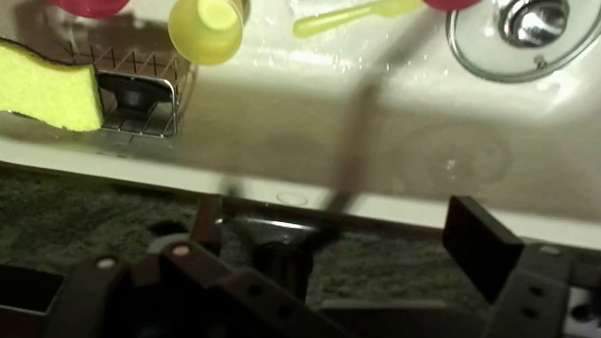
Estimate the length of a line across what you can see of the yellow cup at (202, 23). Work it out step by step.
Actual span ≈ 7.8 cm
Opposite edges: (168, 23), (243, 23)
Apparent span = 243 − 168 = 75 px
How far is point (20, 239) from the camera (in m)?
0.464
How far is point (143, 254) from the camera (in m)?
0.452
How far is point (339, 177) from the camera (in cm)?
42.4
